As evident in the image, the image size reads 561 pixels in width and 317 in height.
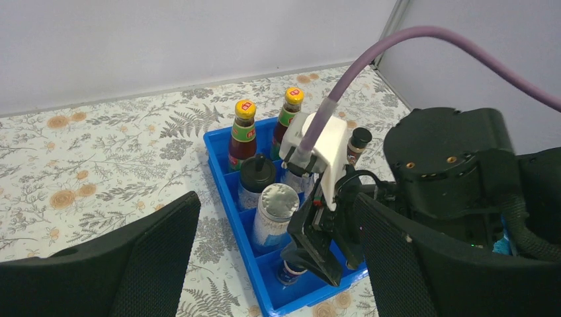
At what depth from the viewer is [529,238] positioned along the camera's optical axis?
0.561 ft

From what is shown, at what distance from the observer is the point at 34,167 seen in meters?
0.544

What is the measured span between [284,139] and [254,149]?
296 millimetres

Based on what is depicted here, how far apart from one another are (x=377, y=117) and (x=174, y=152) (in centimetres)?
53.2

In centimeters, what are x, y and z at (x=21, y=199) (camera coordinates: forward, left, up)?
(50.4, 46.6, -6.9)

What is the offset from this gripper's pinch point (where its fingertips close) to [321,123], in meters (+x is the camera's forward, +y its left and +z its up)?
(0.043, -0.029, 0.044)

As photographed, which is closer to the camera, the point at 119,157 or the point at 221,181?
the point at 221,181

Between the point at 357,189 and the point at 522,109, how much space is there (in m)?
0.622

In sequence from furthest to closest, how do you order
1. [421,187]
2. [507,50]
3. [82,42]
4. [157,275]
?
[507,50] → [82,42] → [421,187] → [157,275]

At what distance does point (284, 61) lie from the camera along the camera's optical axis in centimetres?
82.6

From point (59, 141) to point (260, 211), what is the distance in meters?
0.482

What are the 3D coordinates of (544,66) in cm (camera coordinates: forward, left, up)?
(57.6, -53.7, 19.5)

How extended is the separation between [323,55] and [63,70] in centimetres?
66.4

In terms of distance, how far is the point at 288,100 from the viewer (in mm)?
486

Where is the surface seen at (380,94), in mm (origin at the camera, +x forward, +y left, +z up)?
(844, -292, 201)

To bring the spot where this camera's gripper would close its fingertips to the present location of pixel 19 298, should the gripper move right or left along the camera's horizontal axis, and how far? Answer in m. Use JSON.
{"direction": "left", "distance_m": 0.045}

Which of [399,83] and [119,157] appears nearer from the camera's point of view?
[119,157]

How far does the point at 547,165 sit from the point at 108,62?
0.741 m

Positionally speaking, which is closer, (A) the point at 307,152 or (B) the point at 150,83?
(A) the point at 307,152

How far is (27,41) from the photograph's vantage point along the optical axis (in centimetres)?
53.2

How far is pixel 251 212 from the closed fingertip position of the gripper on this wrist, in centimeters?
35.5

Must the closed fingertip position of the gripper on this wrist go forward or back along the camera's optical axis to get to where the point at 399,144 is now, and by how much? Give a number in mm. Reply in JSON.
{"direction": "forward", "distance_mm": 33}

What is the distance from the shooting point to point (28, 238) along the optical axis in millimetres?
469

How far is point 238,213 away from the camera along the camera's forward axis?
0.485 metres

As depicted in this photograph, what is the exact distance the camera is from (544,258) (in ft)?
0.544

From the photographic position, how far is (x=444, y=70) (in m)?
0.769

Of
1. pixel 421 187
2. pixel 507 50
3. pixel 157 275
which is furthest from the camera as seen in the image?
pixel 507 50
